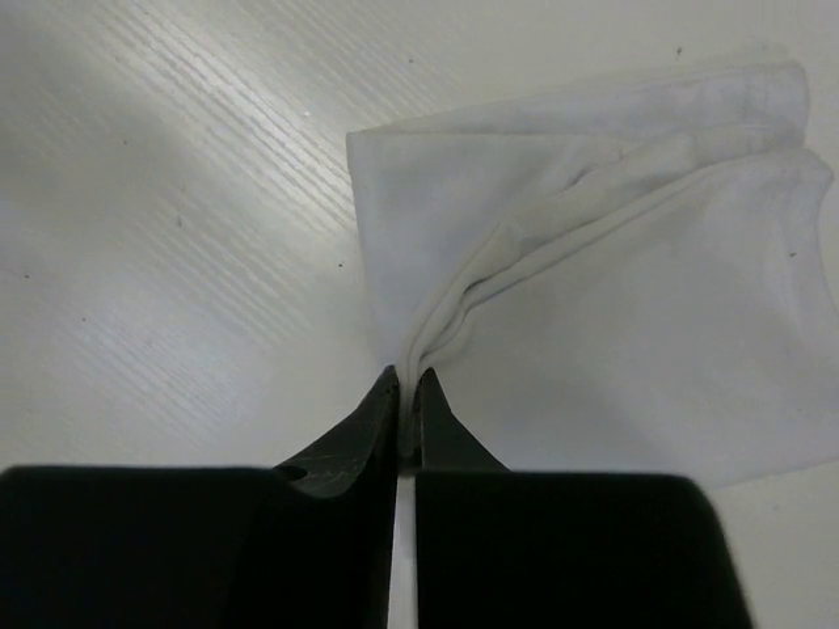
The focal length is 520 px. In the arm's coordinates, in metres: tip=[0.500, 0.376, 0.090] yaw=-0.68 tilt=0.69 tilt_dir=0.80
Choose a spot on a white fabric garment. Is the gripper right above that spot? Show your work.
White fabric garment: pixel (595, 254)
Where the gripper would land: (405, 326)
Gap right in the image ≈ 0.080 m
Gap up in the image ≈ 0.030 m
Image right, in the arm's axes = (cos(yaw), sin(yaw)) = (cos(-0.68), sin(-0.68)) = (0.778, -0.629)
Image up, in the arm's axes = (-sin(yaw), cos(yaw)) = (0.629, 0.778)
Move = gap right × image right + gap up × image up = 0.080 × (0.778, -0.629) + 0.030 × (0.629, 0.778) = (0.081, -0.027) m
Goal = tip + move = (0.500, 0.376) + (0.081, -0.027) = (0.581, 0.349) m
Length of the move = √(0.081² + (-0.027)²) = 0.085 m
Lined up (within 0.02 m)? 0.085 ≥ 0.02, so no
